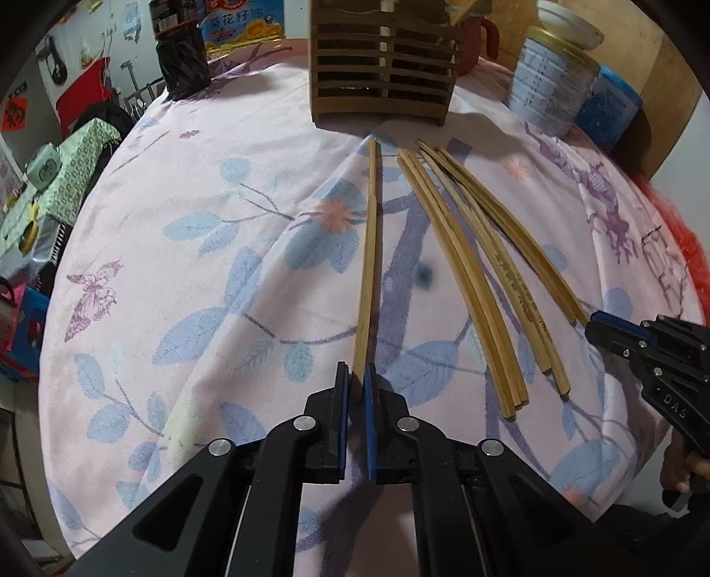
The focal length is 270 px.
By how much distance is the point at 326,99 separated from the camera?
0.654ft

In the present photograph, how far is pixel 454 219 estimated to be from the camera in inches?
6.89

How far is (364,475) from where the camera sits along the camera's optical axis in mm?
108

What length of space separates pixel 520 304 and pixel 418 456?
0.128 meters

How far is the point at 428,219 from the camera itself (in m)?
0.176

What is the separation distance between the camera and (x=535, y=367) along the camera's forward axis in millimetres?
135

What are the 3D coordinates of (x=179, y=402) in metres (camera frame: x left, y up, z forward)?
(0.092, -0.052, 0.114)

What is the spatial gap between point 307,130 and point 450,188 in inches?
5.63

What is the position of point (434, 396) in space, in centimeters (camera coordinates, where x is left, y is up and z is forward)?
(-3.9, -4.7, 12.7)

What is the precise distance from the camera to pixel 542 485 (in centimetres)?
4.4

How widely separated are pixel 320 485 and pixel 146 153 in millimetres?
351

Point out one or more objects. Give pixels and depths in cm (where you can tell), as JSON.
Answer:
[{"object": "slatted wooden holder", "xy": [383, 66]}, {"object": "dark bottle", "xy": [182, 58]}, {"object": "pink flowered tablecloth", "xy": [199, 275], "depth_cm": 14.7}]

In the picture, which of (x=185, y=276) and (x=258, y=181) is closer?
(x=185, y=276)

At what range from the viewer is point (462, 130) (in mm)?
241

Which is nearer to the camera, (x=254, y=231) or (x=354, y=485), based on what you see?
(x=354, y=485)

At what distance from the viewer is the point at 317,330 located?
0.138m

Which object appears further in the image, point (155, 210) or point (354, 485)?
point (155, 210)

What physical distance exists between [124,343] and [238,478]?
5.24 inches
